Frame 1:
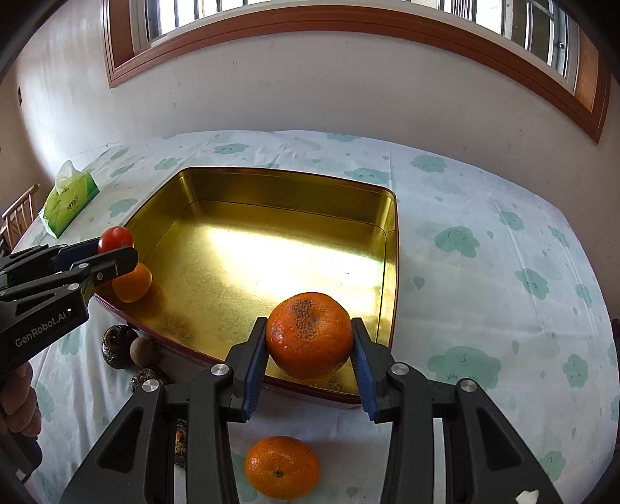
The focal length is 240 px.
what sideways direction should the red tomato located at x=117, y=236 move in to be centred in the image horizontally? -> right
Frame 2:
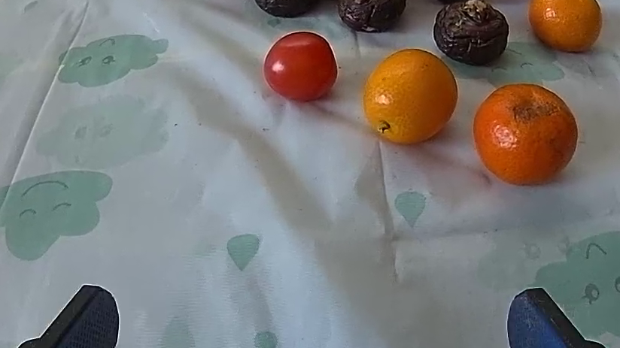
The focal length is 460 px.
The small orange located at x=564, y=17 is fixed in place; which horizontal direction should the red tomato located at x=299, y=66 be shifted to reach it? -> right
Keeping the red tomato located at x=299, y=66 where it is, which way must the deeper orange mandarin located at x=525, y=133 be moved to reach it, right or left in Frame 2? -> left
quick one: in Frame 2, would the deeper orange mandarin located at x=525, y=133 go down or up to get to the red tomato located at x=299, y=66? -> up
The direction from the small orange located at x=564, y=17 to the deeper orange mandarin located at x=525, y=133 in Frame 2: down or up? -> down
